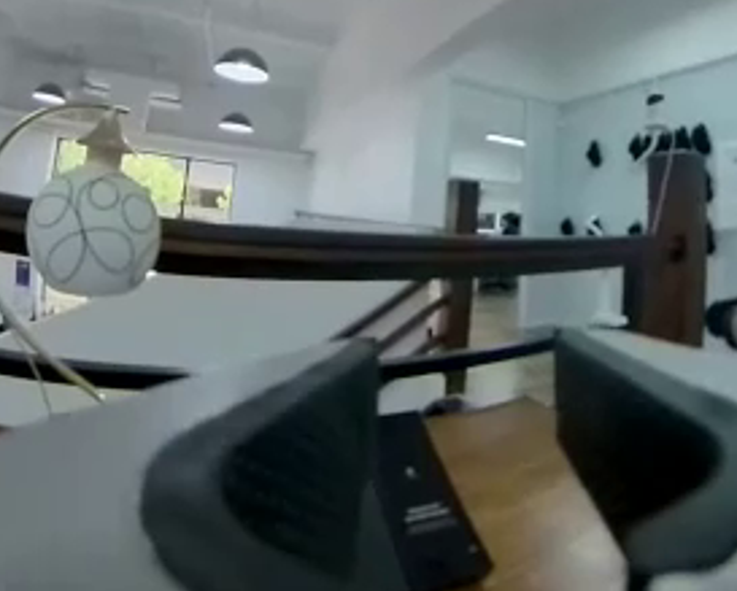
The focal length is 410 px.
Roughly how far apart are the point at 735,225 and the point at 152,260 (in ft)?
11.314

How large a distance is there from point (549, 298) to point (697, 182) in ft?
10.256

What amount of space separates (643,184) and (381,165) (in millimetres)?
2538

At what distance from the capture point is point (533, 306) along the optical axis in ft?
13.425

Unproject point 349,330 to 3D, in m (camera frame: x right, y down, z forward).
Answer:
(-0.102, 0.190, 2.313)

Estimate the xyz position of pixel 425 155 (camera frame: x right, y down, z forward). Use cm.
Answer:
(47.5, -119.7, 337.6)

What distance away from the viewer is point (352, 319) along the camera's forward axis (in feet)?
7.695

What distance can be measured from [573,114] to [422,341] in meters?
3.028

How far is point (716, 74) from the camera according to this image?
2115mm

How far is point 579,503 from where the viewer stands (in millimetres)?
473

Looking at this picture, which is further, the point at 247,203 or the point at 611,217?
the point at 247,203

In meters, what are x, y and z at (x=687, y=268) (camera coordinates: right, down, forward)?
(0.967, -0.014, 1.054)

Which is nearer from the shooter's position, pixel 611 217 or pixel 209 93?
pixel 611 217

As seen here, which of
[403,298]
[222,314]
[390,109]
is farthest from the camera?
[390,109]

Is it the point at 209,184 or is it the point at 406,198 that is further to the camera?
the point at 209,184

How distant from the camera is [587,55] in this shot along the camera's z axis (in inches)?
126.91

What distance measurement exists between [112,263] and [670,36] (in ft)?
12.994

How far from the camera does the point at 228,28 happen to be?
4.655 meters

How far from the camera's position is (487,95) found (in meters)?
3.745

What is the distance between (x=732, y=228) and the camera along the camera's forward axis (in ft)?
7.564

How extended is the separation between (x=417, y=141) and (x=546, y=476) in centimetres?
320.9

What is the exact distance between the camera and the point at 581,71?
3.345 meters

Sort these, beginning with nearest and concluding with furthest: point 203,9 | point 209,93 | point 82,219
point 82,219 → point 203,9 → point 209,93
